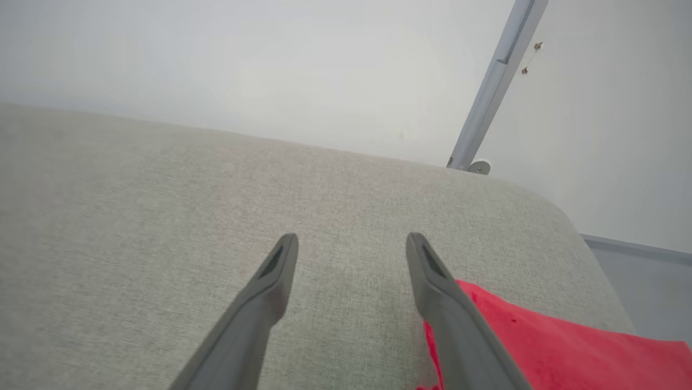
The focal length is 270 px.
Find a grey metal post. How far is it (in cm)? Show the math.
Location: (498, 71)
Endpoints: (483, 77), (508, 88)
Apparent size = sqrt((508 - 483)^2 + (88 - 77)^2) = 27 px
True size: about 4.6 cm
Depth = focal length * true size / apparent size = 270 * 4.6 / 27 = 46.0 cm
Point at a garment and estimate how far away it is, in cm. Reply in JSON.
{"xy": [545, 341], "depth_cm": 14.3}
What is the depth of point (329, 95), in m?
0.473
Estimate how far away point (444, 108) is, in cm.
46.6
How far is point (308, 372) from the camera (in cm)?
15.8
